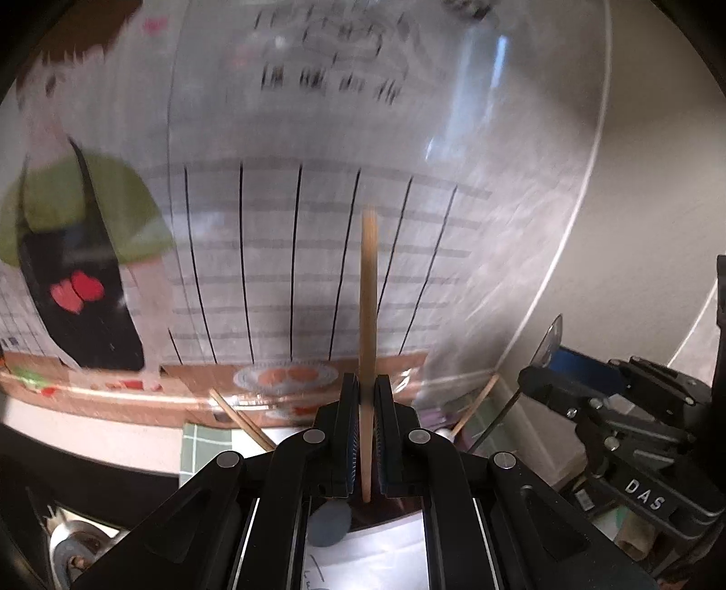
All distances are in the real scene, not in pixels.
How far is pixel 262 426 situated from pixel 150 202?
11.21 inches

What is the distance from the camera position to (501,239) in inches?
9.81

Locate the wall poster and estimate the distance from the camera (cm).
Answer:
(282, 227), 19.1 cm

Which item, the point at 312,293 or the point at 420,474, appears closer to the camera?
the point at 420,474

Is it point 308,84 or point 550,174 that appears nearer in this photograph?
point 308,84

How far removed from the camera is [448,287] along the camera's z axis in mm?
270

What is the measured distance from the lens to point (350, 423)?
0.282ft

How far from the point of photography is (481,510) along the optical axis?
6.0cm

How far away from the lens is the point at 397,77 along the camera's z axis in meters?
0.140

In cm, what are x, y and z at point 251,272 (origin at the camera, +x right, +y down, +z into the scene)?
(-8.8, -2.7, 20.6)

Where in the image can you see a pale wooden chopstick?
(368, 318)

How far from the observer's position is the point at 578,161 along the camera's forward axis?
0.207 m

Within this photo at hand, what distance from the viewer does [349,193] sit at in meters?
0.188

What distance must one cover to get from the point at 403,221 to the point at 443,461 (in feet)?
0.602

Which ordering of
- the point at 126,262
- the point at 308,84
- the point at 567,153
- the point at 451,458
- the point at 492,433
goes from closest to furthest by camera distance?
1. the point at 451,458
2. the point at 308,84
3. the point at 126,262
4. the point at 567,153
5. the point at 492,433

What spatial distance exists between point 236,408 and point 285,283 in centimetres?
17.5

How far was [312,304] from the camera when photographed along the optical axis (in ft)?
0.790

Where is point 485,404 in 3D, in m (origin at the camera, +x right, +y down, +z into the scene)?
(0.185, 0.148, 0.378)
